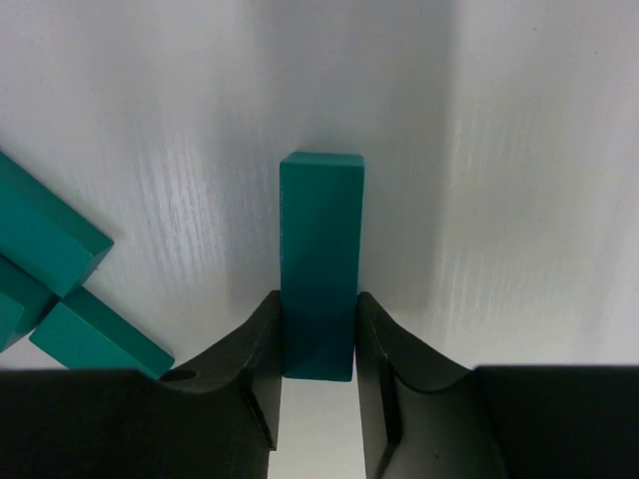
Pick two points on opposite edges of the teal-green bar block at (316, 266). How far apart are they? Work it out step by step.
Physical size ≈ 2.4 cm
Endpoints: (281, 266), (357, 266)
Size in pixels = 357 − 281 = 76 px
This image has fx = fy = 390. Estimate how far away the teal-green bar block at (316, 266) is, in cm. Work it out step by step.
Distance from the camera = focal length × physical size / size in pixels = 390 × 2.4 / 76 = 12.3 cm
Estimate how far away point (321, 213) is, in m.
0.117
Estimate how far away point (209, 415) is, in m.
0.051
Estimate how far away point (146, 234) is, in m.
0.148
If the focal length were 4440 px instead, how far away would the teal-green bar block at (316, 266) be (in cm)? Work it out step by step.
Distance from the camera = focal length × physical size / size in pixels = 4440 × 2.4 / 76 = 140.2 cm
